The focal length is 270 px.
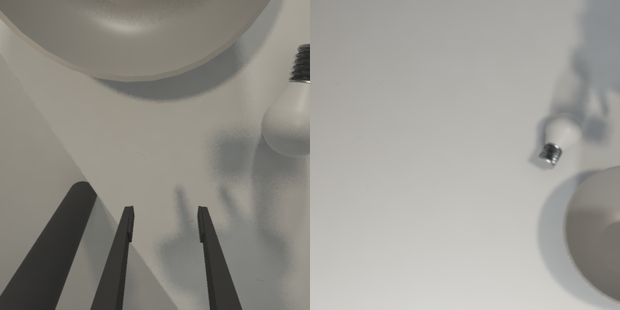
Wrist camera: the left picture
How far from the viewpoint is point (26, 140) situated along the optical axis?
2.692 feet

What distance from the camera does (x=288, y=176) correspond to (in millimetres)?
238

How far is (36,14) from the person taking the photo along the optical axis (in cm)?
16.2

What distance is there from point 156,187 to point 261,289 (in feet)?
0.51

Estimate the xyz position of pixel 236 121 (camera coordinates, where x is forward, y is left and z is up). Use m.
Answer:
(0.222, -0.068, 0.028)

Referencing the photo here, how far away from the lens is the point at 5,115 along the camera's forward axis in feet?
2.62

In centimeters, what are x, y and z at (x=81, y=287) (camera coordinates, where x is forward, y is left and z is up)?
(97.1, 26.6, -48.2)

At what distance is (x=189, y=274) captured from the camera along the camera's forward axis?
0.26 m

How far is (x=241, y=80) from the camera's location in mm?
214

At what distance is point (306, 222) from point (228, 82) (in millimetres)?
153

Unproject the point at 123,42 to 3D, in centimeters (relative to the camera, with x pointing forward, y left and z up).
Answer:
(18.5, 2.2, 7.8)

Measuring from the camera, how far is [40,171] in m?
0.85

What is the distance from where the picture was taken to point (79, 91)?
0.685 feet

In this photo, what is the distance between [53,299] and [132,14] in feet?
1.46

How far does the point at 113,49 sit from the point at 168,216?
0.15 metres

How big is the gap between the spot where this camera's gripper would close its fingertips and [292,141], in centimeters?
11.3

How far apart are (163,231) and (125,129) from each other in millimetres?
101

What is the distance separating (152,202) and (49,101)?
0.392 feet

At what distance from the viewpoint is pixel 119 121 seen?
217 millimetres
